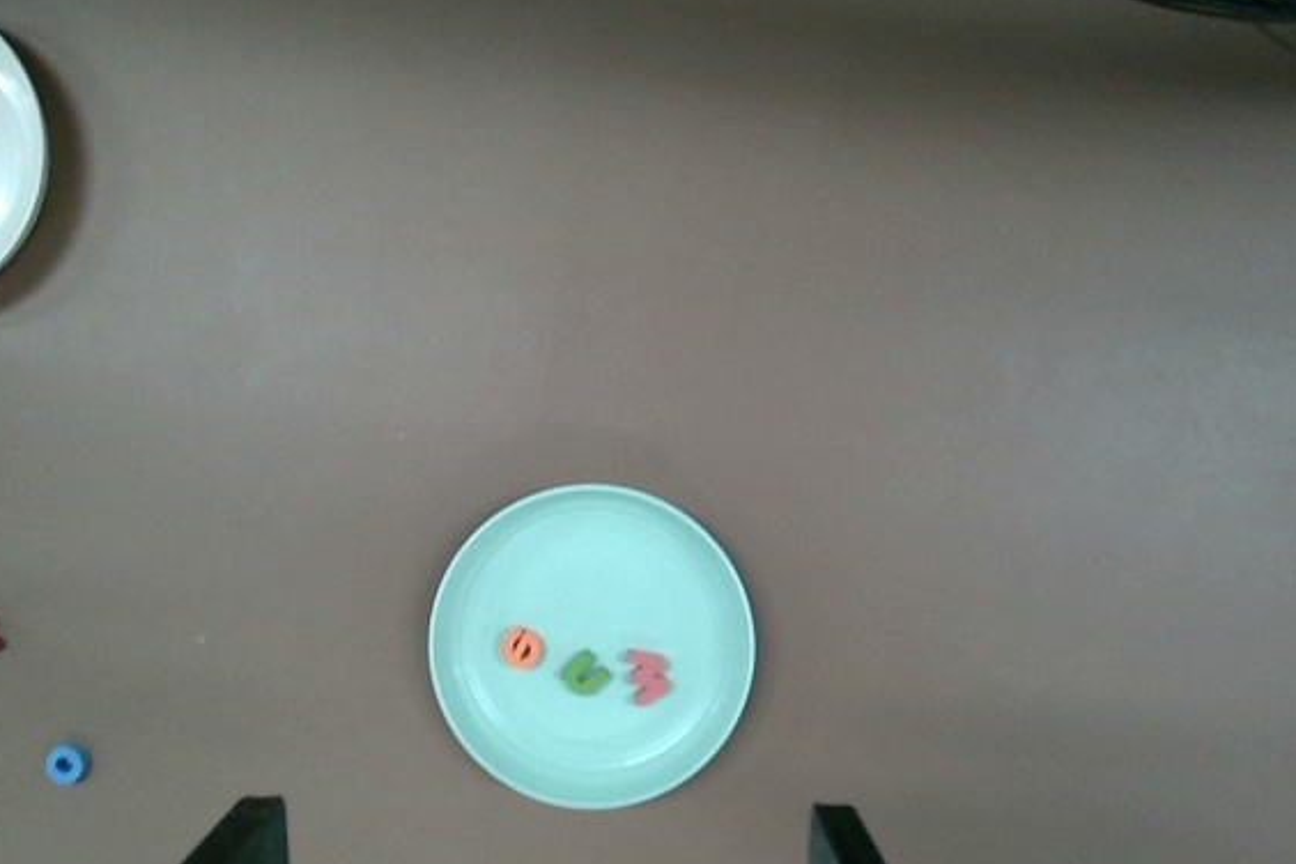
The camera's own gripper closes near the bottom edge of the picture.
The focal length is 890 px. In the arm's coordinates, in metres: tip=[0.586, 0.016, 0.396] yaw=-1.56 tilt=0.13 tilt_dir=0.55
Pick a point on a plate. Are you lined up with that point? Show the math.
Plate: at (605, 571)
Going straight down, the gripper lands at: (633, 589)
Offset right in the picture ≈ -0.017 m
Offset up in the picture ≈ 0.012 m
Picture right, in the arm's axes = (cos(yaw), sin(yaw)) = (cos(-1.56), sin(-1.56)) = (0.011, -1.000)
Picture up, in the arm's axes = (-sin(yaw), cos(yaw)) = (1.000, 0.011)
Move = offset right × picture right + offset up × picture up = -0.017 × (0.011, -1.000) + 0.012 × (1.000, 0.011) = (0.012, 0.017) m
New position = tip + move = (0.586, 0.016) + (0.012, 0.017) = (0.598, 0.033) m
Distance to move = √(0.012² + 0.017²) = 0.021 m
Lined up (within 0.02 m)? 0.021 ≥ 0.02, so no
